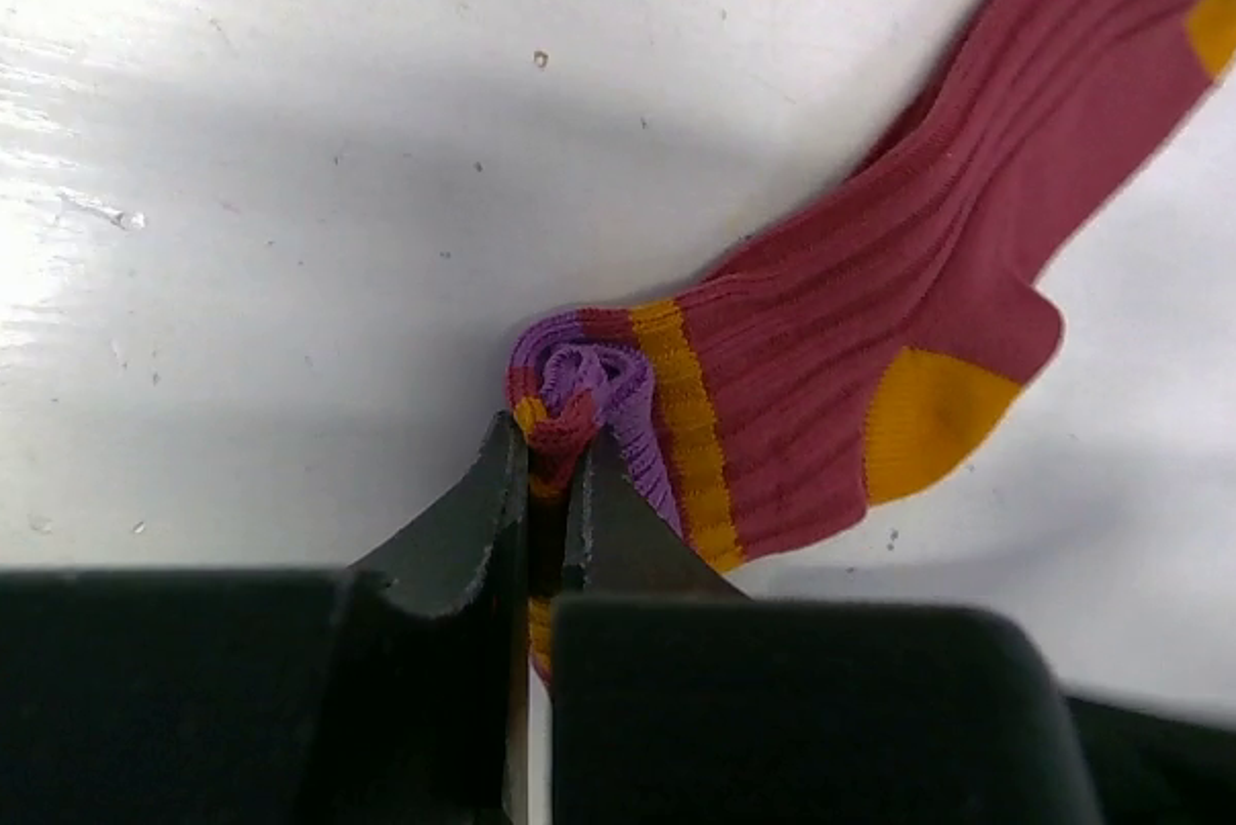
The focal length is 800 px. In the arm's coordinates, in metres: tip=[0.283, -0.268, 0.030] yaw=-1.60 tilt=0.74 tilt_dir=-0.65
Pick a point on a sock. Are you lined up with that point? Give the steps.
Sock: at (819, 379)
Going straight down, the gripper lands at: (521, 397)
Gap right in the image ≈ 0.066 m
Gap up in the image ≈ -0.001 m
Image right, in the arm's axes = (cos(yaw), sin(yaw)) = (cos(-1.60), sin(-1.60)) = (-0.029, -1.000)
Image up, in the arm's axes = (-sin(yaw), cos(yaw)) = (1.000, -0.029)
Move = gap right · image right + gap up · image up = 0.066 · (-0.029, -1.000) + (-0.001) · (1.000, -0.029) = (-0.003, -0.066) m
Target = tip + move = (0.283, -0.268) + (-0.003, -0.066) = (0.280, -0.334) m
Length of the move = √((-0.003)² + (-0.066)²) = 0.066 m
Lined up (within 0.02 m)? 0.066 ≥ 0.02, so no
